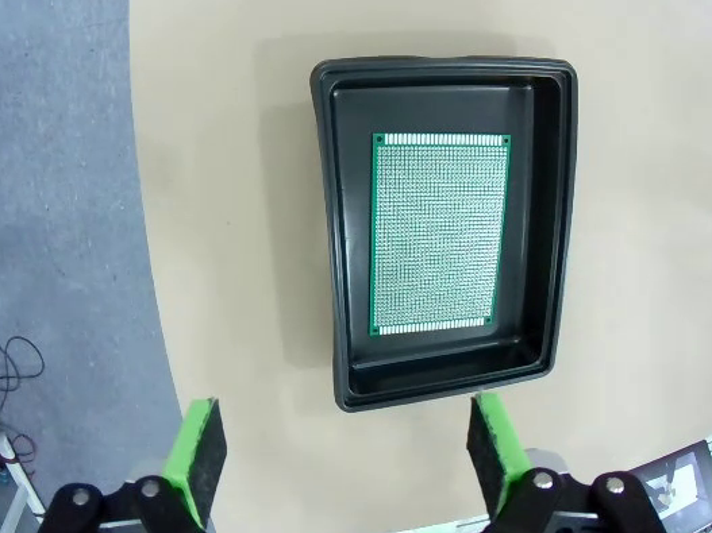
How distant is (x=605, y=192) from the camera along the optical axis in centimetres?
28.7

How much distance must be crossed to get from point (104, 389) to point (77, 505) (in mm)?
1336

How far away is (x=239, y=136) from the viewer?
0.238m

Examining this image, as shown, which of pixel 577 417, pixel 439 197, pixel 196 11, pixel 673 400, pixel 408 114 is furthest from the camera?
pixel 673 400

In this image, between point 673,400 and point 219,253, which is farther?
point 673,400

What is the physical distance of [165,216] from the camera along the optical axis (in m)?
0.246

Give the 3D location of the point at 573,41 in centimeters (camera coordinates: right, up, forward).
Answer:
(12.9, 13.2, 24.6)

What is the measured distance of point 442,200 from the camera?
26.6cm

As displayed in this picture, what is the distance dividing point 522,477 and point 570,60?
9.60 inches

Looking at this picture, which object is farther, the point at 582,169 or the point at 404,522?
the point at 404,522

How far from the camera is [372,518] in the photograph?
0.360 meters

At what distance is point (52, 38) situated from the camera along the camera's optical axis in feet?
2.856

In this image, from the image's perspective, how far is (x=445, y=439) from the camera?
1.108ft

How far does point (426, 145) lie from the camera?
0.829 ft

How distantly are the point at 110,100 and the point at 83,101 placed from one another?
69 mm

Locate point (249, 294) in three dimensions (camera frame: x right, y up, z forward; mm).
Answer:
(-60, -16, 271)

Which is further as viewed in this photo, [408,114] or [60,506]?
[408,114]

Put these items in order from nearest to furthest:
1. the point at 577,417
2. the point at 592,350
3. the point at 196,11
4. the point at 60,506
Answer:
the point at 60,506, the point at 196,11, the point at 592,350, the point at 577,417

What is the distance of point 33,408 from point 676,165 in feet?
5.290

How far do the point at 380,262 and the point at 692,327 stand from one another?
0.295m

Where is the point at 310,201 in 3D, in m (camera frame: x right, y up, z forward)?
(-0.024, 0.034, 0.257)

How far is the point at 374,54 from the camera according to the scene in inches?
9.19

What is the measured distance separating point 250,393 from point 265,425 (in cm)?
2.9
